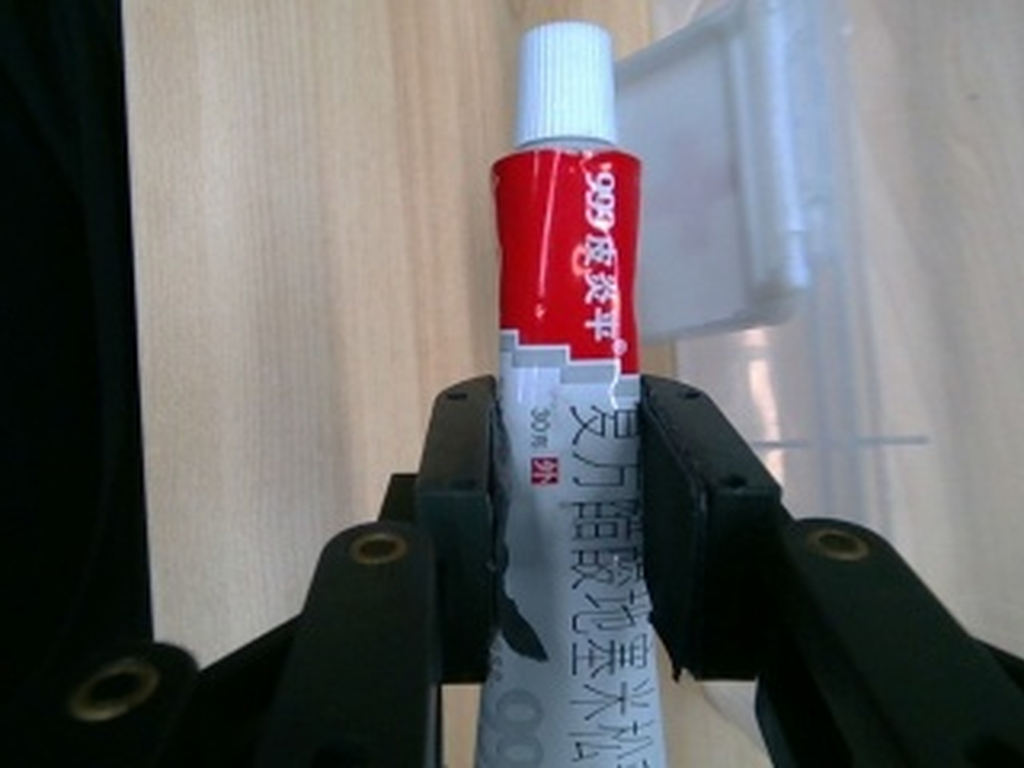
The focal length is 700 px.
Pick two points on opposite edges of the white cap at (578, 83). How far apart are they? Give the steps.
Real size ≈ 1.4 cm
Edge pixels: (521, 85), (613, 82)
Size in the image = √((613 - 521)² + (85 - 82)²) = 92 px
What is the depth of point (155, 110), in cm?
22.0
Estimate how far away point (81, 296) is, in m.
0.240
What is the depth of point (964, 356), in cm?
23.5
